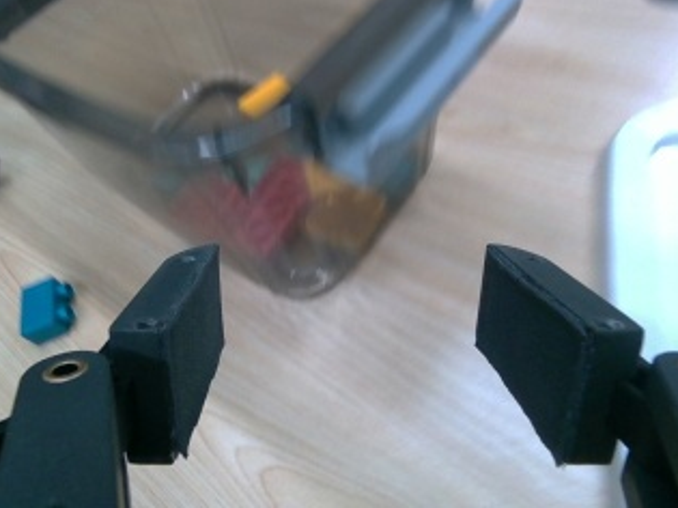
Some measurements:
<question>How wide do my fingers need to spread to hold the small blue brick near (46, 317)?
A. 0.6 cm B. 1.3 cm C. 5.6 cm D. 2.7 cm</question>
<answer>D.</answer>
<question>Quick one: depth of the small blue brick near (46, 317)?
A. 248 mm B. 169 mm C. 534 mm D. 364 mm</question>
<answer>A.</answer>
